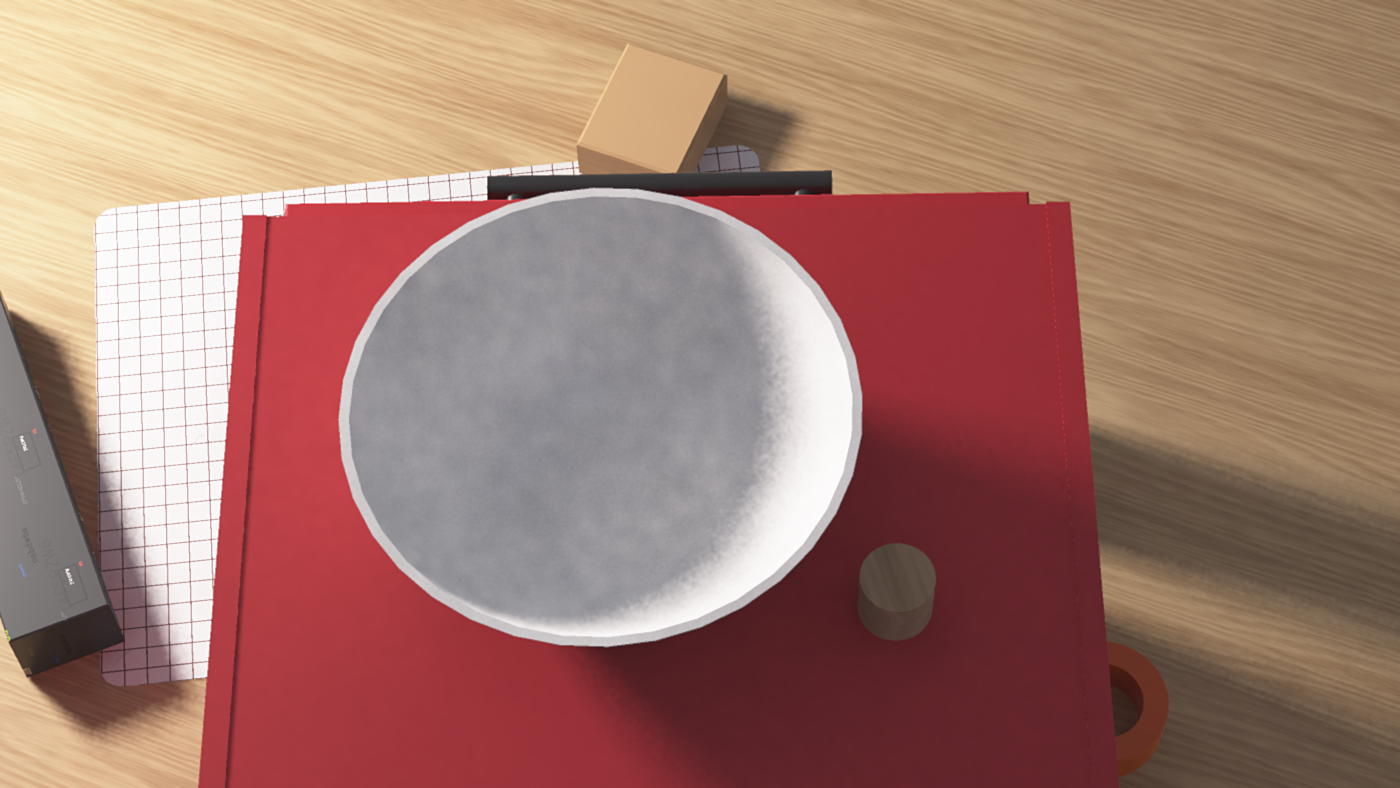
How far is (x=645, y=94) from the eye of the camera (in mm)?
1318

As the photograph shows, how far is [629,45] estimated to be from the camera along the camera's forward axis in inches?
52.41

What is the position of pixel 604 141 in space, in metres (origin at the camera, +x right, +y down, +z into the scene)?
(-0.042, -0.111, 1.306)

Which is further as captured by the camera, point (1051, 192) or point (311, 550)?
point (1051, 192)

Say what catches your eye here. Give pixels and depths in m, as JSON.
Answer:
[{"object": "block", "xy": [652, 116], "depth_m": 1.312}]

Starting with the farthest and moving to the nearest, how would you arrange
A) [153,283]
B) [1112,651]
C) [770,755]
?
1. [153,283]
2. [1112,651]
3. [770,755]

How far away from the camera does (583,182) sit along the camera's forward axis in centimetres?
103.1

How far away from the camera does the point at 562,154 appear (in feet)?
4.38

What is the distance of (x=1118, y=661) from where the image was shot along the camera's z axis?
1188 millimetres

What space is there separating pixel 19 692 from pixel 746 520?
0.43 meters

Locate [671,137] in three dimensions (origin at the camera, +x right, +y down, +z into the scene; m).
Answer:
(-0.013, -0.113, 1.306)

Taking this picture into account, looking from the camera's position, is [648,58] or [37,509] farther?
[648,58]

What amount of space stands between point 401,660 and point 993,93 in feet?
1.80

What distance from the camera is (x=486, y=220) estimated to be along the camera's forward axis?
0.92 metres

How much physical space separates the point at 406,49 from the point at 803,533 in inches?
21.86

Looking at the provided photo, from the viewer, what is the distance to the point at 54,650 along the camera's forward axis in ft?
3.94

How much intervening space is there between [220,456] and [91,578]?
92 mm

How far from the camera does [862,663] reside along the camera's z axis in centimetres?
89.0
